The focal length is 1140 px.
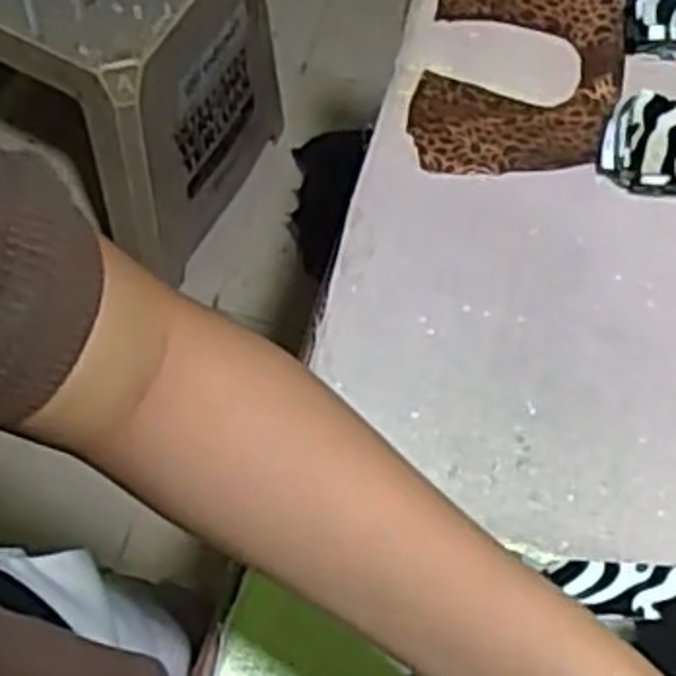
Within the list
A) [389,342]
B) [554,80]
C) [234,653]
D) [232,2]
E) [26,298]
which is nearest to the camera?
[26,298]

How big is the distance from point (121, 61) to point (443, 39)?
0.484 m

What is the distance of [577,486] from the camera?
0.613 meters

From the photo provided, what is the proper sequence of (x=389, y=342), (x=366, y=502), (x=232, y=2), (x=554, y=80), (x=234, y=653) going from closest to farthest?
(x=366, y=502) < (x=234, y=653) < (x=389, y=342) < (x=554, y=80) < (x=232, y=2)

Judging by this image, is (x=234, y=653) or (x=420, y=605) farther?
(x=234, y=653)

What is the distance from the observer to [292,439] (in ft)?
1.218

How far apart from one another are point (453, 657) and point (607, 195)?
41.4cm

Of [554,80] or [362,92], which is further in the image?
[362,92]

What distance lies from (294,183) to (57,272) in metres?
1.151

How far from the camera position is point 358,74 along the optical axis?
154.1 centimetres

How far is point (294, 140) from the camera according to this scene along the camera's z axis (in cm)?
154.9

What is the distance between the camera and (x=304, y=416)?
1.235ft

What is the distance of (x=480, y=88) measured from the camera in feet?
2.358

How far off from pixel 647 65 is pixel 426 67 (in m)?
0.147

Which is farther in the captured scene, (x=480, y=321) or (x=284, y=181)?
(x=284, y=181)

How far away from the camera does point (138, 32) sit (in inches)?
44.55

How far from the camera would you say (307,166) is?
1466 millimetres

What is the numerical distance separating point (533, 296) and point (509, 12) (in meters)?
0.205

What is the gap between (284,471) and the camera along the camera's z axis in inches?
14.39

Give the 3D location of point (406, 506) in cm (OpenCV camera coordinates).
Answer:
(2.2, 5.3, 36.4)

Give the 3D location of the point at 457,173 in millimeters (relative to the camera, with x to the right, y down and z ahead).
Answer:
(73, -101, 696)

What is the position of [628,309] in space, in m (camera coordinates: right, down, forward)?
(0.168, -0.016, 0.661)

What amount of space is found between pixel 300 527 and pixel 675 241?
40.1cm
